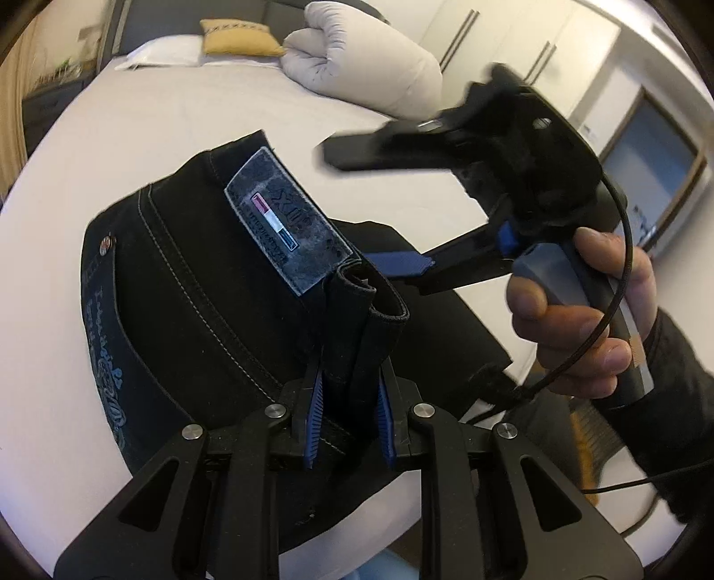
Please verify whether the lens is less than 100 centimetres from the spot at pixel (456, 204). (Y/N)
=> Y
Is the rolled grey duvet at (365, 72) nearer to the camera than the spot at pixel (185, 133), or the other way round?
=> the spot at pixel (185, 133)
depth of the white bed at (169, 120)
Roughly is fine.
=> 44 centimetres
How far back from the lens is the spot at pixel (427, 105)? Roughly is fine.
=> 104 centimetres
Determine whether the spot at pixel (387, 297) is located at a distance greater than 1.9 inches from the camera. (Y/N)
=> Y
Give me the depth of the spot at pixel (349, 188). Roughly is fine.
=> 48 centimetres
